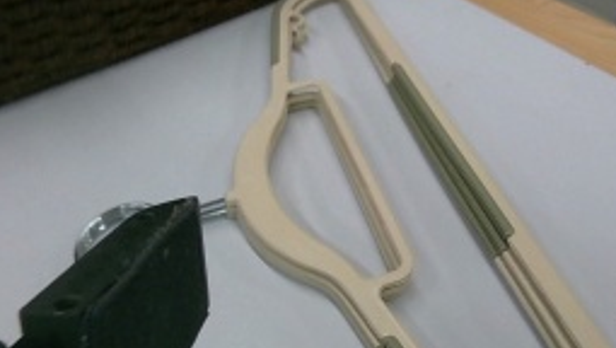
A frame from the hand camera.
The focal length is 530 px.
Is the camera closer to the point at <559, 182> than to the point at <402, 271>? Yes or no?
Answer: no
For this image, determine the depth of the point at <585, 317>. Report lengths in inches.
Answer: 8.8
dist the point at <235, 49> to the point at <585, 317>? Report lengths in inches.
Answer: 11.6
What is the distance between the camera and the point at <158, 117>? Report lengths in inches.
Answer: 13.8
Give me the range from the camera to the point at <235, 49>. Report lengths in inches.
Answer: 15.7
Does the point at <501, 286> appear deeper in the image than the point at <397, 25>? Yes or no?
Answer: no
